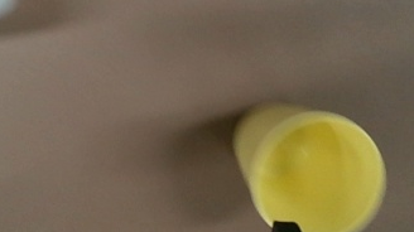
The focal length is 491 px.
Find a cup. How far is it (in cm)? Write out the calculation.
Pixel: (312, 173)
Edge pixels: (234, 135), (379, 206)
Size in the image = √((379 - 234)² + (206 - 135)²) = 161 px
Real size ≈ 10.1 cm
Depth = focal length × real size / size in the image = 491 × 10.1 / 161 = 30.8 cm
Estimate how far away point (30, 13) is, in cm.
33.1
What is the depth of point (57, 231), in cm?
34.7
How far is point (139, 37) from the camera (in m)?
0.339
